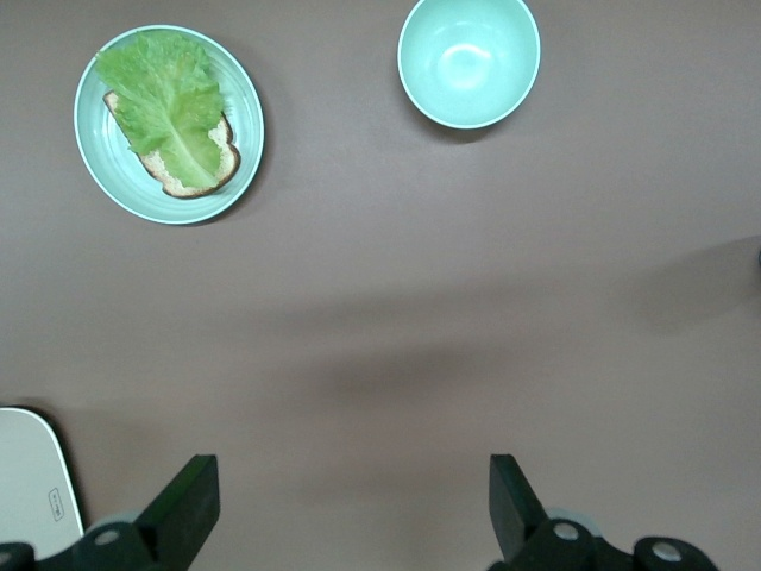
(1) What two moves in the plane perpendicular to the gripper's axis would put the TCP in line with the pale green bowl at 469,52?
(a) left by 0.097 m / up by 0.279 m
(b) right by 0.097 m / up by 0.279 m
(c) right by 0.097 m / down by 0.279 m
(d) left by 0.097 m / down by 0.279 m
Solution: (b)
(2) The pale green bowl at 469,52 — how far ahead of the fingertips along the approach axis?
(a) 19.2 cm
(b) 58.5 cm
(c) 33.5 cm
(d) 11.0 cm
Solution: (c)
